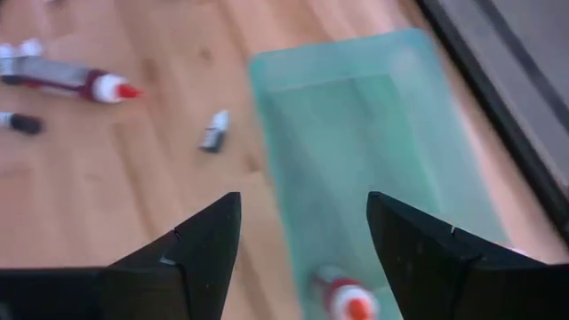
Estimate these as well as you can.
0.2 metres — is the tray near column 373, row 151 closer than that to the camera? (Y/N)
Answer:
N
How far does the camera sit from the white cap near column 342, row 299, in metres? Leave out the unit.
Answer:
0.20
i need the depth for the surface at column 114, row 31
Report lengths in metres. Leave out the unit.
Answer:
0.35
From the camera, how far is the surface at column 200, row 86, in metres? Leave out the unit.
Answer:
0.34
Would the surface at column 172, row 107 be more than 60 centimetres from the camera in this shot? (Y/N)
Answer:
N
